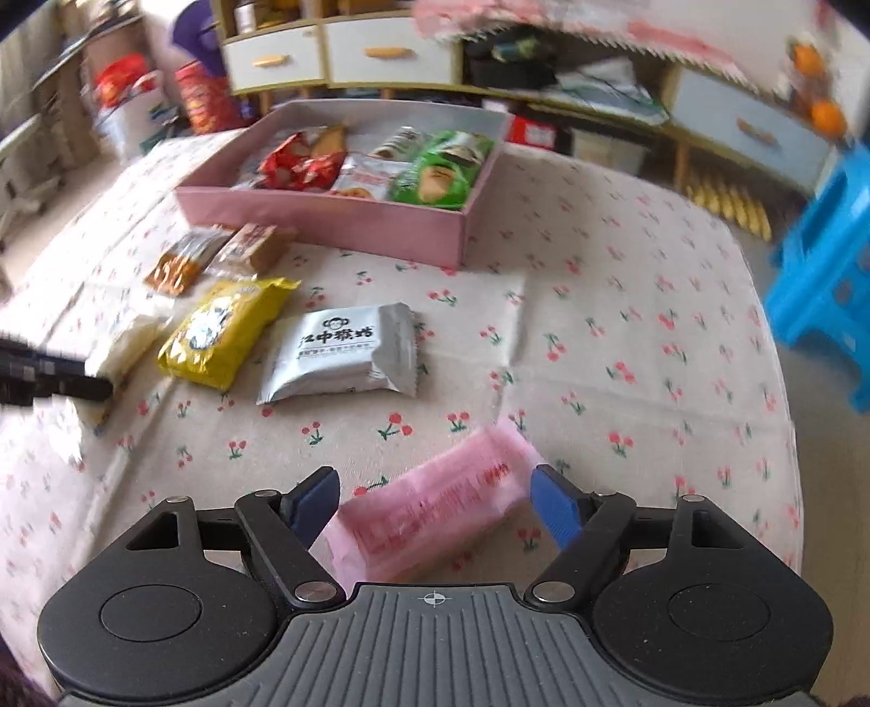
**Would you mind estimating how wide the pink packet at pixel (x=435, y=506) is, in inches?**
1.3

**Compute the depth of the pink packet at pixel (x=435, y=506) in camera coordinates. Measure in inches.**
5.3

